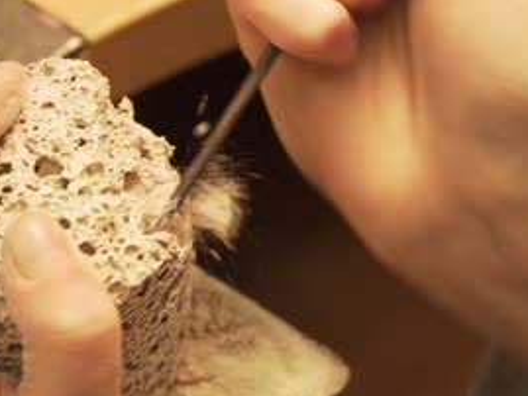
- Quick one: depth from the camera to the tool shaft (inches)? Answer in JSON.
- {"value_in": 16.4}
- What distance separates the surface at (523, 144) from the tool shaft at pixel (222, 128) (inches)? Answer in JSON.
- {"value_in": 3.1}
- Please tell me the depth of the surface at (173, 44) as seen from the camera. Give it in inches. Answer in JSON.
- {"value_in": 21.0}
